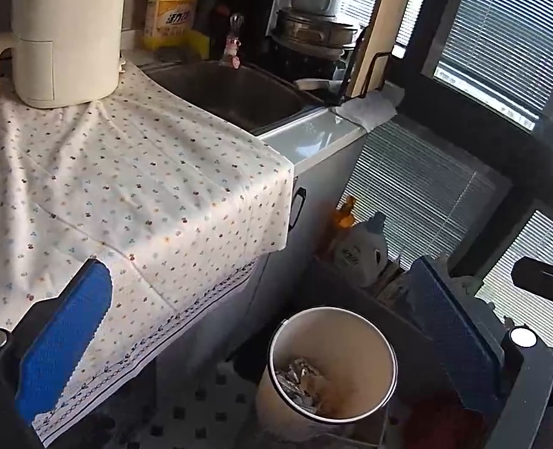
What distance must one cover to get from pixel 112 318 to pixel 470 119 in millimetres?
933

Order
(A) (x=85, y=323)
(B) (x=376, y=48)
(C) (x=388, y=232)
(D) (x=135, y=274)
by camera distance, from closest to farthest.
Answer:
(A) (x=85, y=323) → (D) (x=135, y=274) → (B) (x=376, y=48) → (C) (x=388, y=232)

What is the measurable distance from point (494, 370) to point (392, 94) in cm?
97.7

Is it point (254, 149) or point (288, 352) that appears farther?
point (288, 352)

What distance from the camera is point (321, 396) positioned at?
78.2 cm

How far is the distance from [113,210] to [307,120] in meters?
0.461

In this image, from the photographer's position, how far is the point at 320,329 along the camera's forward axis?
0.748m

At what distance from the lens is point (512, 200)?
2.945ft

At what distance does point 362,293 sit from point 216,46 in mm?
880

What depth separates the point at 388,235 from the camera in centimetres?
120.1

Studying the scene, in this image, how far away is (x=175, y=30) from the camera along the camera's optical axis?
2.747 ft

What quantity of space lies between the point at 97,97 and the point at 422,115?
0.816 m

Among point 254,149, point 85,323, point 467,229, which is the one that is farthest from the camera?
point 467,229

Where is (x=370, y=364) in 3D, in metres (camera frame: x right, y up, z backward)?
(0.190, -0.290, -0.708)

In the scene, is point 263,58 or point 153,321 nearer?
point 153,321

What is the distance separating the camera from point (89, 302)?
0.327ft

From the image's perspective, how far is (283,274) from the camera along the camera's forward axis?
107.1 centimetres

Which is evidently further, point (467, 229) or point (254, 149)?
point (467, 229)

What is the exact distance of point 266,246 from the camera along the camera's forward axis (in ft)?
2.242

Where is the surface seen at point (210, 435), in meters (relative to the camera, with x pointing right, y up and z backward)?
(-0.201, -0.707, -1.085)

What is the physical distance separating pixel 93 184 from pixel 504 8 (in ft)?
3.167

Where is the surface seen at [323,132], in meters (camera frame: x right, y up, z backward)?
(0.096, 0.185, -0.740)

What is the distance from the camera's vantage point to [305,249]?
43.16 inches
